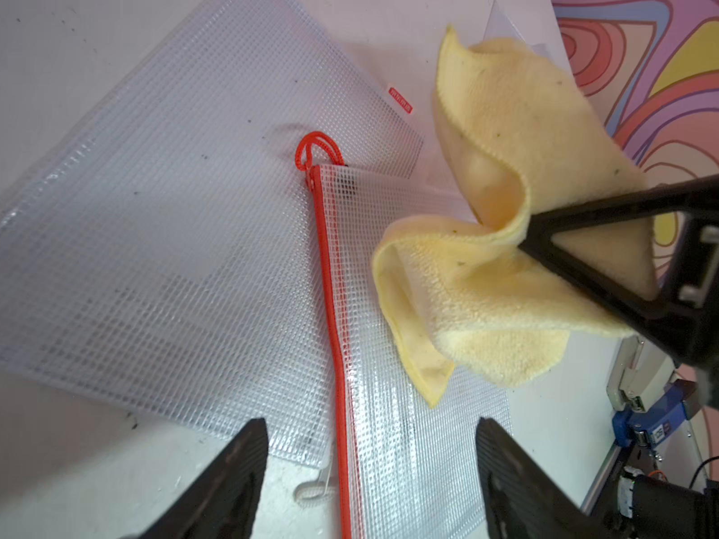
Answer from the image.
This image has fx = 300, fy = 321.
[INFO] dist pixel (156,429) to pixel (717,274) (centimeters): 22
[INFO] pixel (218,485) depth (from camera) (centimeters): 7
[INFO] depth to pixel (139,466) (centimeters): 13
[INFO] depth of pixel (156,429) (centimeters): 14
[INFO] depth to pixel (494,404) (centimeters): 25
[INFO] more distant: pixel (157,409) or pixel (717,274): pixel (157,409)
